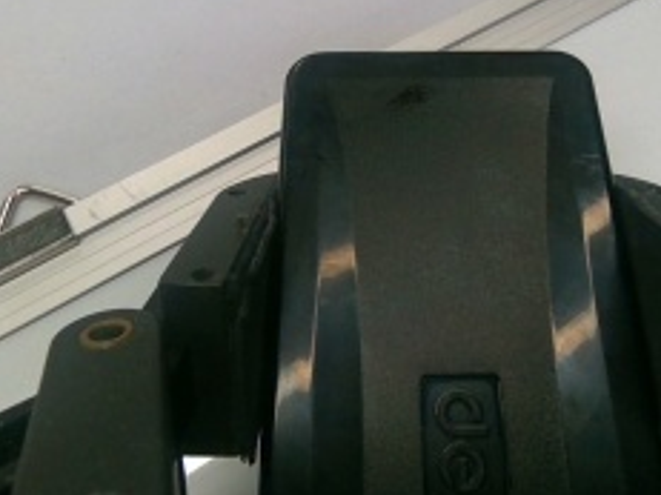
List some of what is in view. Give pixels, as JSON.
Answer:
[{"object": "small metal hanger clip", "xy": [24, 238]}]

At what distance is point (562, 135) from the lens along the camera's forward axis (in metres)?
0.088

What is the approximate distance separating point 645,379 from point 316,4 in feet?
0.392

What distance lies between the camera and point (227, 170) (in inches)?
4.83

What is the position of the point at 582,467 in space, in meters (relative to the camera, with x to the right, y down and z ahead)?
(0.028, 0.025, 0.069)

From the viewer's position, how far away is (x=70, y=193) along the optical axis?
0.138 m

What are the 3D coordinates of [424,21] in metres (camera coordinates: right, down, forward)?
(0.023, -0.056, 0.149)

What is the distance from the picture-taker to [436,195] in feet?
0.279

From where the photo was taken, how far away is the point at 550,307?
0.077 meters

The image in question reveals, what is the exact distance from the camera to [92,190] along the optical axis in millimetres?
137

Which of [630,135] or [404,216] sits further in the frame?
[630,135]

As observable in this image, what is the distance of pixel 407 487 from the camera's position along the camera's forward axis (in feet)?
0.229

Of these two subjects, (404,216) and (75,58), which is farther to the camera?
(75,58)

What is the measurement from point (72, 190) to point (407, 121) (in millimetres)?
82

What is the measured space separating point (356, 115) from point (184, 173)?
0.044 meters

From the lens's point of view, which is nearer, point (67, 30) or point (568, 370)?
point (568, 370)

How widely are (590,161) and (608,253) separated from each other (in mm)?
14

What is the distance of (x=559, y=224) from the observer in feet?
0.270
